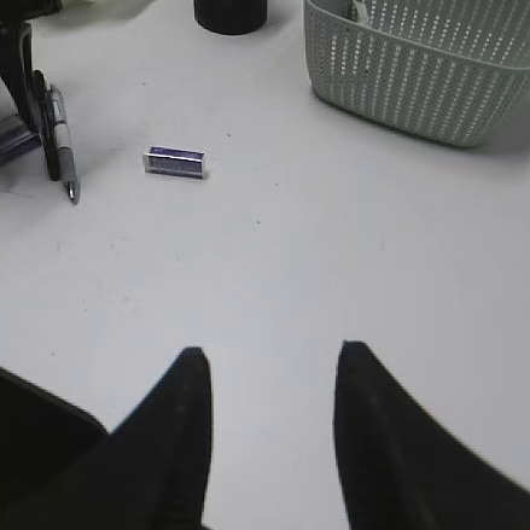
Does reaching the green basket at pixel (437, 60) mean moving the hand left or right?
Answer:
I'm going with right.
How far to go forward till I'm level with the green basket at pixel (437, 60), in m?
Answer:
Estimated 0.367 metres.
